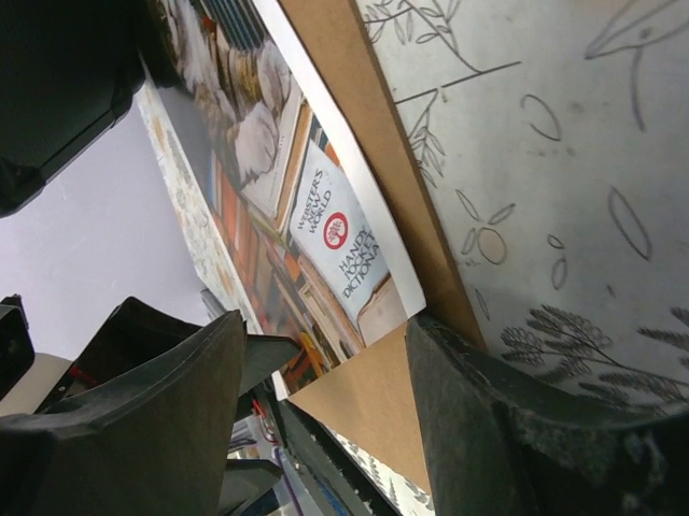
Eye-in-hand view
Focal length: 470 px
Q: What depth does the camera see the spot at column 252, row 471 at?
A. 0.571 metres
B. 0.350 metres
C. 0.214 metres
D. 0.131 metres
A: C.
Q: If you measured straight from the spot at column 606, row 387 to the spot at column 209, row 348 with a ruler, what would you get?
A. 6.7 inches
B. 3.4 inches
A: B.
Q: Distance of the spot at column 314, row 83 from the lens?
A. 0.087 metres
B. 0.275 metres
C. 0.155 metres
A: C.
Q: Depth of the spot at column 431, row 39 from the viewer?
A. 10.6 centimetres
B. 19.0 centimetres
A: A.
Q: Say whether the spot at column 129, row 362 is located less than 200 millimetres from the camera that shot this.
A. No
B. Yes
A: A.
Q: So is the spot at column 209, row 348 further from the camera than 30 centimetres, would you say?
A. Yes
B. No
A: B.
